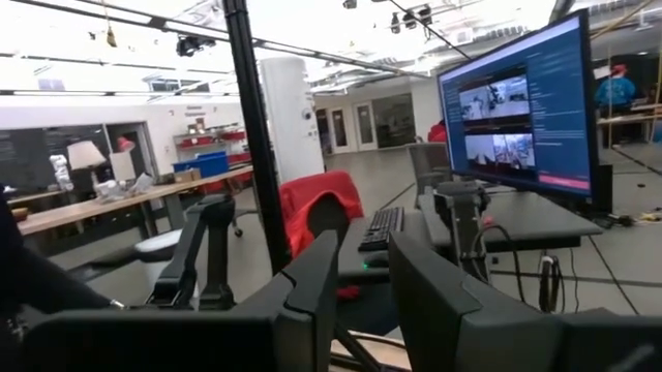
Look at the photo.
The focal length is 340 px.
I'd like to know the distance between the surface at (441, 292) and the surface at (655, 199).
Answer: about 486 cm
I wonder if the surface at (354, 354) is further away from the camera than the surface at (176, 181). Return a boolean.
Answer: false
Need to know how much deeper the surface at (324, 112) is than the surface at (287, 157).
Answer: about 98 cm
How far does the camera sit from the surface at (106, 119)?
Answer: about 461 cm
